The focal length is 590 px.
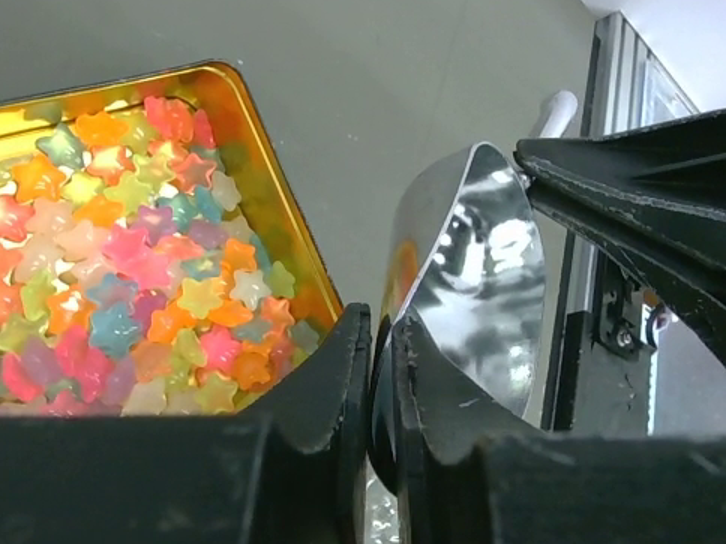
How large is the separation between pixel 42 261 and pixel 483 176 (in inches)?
7.44

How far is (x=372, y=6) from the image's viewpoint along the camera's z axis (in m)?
0.414

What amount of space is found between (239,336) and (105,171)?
101 millimetres

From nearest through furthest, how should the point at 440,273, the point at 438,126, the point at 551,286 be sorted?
the point at 440,273 < the point at 438,126 < the point at 551,286

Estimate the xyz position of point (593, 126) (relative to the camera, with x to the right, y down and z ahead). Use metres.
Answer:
(0.243, -0.154, 0.605)

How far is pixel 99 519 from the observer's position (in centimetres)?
3.2

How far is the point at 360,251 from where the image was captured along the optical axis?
375mm

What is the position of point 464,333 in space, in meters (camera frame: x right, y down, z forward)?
(0.028, 0.017, 0.162)

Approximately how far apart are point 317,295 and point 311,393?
8.27 inches

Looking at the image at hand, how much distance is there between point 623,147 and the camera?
199 millimetres

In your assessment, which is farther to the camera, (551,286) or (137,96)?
(551,286)

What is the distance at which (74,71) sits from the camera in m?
0.278

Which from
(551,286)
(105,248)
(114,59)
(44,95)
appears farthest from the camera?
(551,286)

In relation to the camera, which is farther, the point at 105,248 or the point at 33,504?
the point at 105,248

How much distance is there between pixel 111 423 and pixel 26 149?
10.27 inches

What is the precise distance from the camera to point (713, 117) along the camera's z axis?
189 mm

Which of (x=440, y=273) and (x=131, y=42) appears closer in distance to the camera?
(x=440, y=273)

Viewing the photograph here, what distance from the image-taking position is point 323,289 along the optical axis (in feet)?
0.966

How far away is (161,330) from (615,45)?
1.999ft

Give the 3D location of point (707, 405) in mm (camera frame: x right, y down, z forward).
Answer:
(382, 148, 644)

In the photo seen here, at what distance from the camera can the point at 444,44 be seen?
0.460m

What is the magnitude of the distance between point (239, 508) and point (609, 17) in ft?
2.544

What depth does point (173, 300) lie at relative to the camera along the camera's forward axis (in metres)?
0.279
